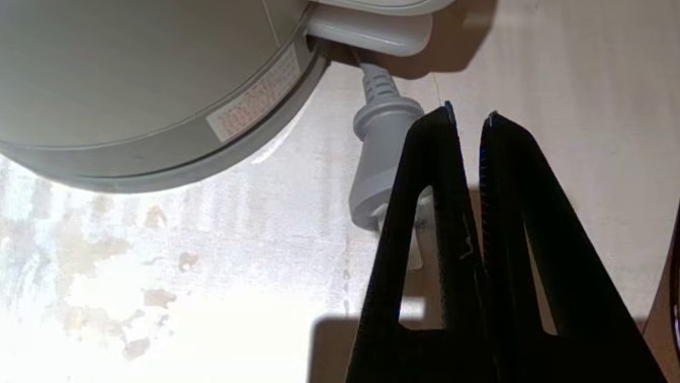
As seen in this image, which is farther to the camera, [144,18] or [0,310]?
[0,310]

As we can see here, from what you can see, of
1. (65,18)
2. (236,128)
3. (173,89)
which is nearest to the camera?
(65,18)

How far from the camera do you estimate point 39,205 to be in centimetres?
23.8

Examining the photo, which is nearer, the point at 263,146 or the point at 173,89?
the point at 173,89

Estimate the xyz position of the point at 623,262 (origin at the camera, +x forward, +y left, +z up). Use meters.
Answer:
(0.223, -0.100, -0.025)

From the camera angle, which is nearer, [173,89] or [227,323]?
[173,89]

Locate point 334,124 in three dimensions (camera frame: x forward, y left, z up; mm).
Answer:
(242, 2, 25)

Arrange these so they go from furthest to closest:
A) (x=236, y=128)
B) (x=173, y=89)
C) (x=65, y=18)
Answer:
(x=236, y=128) > (x=173, y=89) > (x=65, y=18)

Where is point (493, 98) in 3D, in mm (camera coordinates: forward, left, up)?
(233, -56, 34)

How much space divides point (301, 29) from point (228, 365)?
11.0cm

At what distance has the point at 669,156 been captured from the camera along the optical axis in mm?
227

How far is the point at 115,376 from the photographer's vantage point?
22.2 centimetres

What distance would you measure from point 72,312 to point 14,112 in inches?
3.16

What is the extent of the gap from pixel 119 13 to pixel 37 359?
13.1 centimetres

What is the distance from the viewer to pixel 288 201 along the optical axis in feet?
0.763

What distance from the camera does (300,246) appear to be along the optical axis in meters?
0.227

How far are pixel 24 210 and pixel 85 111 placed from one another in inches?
3.06

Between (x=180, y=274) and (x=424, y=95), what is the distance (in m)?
0.104

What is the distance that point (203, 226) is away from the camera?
0.762ft

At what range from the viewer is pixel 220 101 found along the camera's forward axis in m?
0.197

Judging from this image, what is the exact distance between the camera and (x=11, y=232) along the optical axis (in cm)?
23.6

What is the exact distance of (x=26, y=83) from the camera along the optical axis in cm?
16.0

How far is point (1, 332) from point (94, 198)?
51mm
